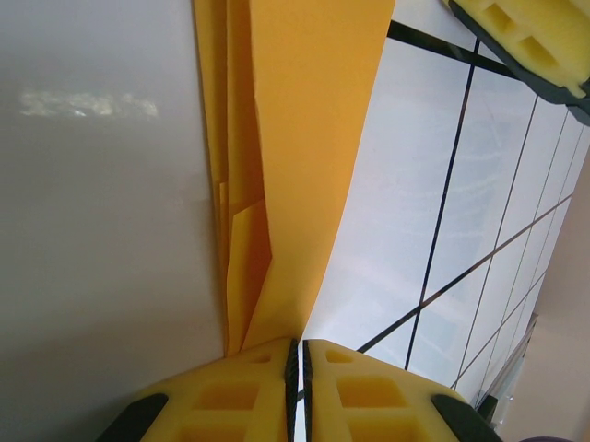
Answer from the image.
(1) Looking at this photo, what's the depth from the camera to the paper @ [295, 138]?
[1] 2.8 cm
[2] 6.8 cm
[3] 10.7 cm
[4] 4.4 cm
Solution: [2] 6.8 cm
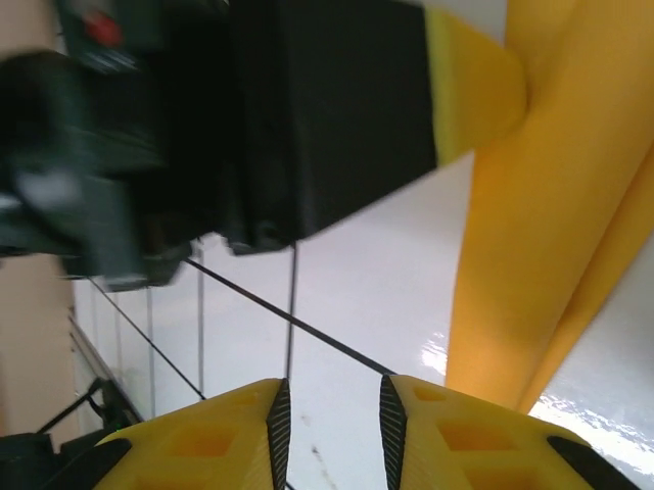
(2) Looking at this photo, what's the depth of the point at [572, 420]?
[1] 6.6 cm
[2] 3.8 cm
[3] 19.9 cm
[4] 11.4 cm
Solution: [4] 11.4 cm
